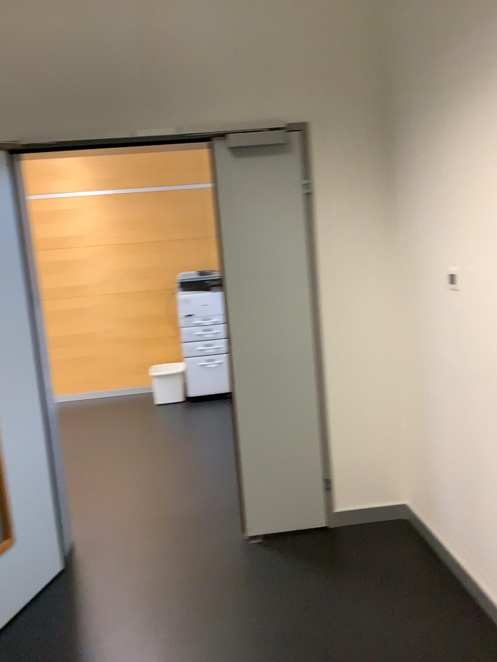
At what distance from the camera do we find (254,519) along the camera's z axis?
120 inches

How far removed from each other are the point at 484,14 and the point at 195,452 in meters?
3.45

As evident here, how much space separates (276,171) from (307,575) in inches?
73.6

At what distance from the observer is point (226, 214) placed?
285 centimetres

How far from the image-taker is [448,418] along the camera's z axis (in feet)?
7.83

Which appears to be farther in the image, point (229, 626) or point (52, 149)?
point (52, 149)

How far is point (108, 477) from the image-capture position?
158 inches

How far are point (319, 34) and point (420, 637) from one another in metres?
2.60

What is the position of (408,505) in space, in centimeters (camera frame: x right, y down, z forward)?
(79, 86, 297)

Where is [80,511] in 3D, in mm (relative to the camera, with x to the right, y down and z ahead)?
(-987, 1058, 3533)

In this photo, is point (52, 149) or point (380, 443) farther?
point (380, 443)

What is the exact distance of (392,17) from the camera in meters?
2.52

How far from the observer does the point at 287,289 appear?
294 centimetres

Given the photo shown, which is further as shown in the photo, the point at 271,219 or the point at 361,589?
the point at 271,219

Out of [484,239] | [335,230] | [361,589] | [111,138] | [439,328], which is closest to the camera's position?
[484,239]

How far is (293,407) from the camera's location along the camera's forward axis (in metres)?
3.03

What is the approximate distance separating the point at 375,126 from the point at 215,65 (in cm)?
82

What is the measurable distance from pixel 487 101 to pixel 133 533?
2642 mm

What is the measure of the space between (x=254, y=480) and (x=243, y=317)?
825 mm

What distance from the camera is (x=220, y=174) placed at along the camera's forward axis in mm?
2814

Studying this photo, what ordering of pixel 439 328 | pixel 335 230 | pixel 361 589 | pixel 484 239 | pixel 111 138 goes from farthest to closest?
pixel 335 230 > pixel 111 138 > pixel 361 589 > pixel 439 328 > pixel 484 239

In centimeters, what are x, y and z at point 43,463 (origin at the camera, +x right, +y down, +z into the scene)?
(-100, 65, 294)

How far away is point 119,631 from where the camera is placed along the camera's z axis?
2418 millimetres
